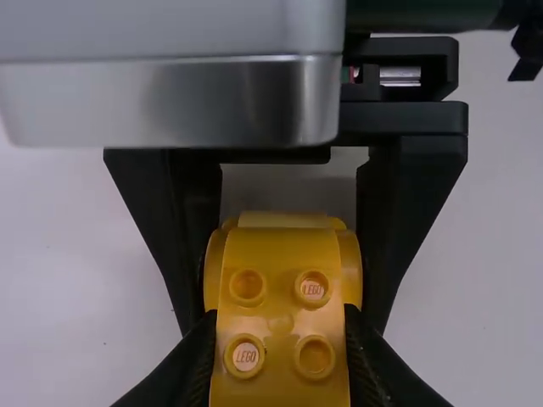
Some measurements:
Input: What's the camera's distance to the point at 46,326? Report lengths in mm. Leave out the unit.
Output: 135
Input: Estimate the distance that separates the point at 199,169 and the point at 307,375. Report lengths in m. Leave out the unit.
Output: 0.076
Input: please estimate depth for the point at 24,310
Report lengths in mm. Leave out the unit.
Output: 138
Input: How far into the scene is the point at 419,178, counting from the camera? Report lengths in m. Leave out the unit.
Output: 0.085
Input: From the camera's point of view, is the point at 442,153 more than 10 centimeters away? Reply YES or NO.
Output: NO.
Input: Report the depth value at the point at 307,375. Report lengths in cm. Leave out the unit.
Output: 7.5
